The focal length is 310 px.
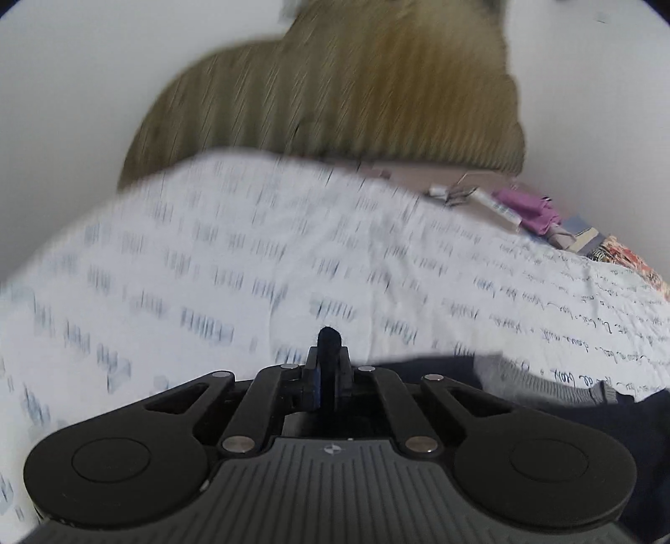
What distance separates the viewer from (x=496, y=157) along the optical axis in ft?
4.600

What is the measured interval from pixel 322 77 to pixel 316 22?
162 mm

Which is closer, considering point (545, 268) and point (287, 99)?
point (545, 268)

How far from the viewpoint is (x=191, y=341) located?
217mm

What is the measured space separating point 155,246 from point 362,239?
0.249 meters

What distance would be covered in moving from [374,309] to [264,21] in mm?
755

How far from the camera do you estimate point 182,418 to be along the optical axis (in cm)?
6.5

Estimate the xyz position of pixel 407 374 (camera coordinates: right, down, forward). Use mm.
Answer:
(58, 72, 227)

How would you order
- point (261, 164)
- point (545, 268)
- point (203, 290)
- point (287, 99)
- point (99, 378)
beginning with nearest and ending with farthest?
point (99, 378)
point (203, 290)
point (545, 268)
point (261, 164)
point (287, 99)

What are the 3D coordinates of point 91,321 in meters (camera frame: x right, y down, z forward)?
(-0.198, 0.034, 0.201)

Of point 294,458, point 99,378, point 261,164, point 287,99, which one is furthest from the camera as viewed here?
point 287,99

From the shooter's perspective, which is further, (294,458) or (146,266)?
(146,266)

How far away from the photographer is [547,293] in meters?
0.380

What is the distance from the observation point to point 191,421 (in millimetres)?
65

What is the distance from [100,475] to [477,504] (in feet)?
0.237

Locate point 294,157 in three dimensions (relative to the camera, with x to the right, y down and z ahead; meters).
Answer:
(-0.101, -0.333, 0.802)

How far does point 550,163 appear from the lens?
61.51 inches

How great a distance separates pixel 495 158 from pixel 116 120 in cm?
164.4

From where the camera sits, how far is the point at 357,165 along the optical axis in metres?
0.869

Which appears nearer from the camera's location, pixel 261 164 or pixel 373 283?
pixel 373 283

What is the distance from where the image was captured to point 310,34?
0.609 metres

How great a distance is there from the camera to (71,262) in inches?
9.68

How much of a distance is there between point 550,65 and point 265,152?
198.8cm
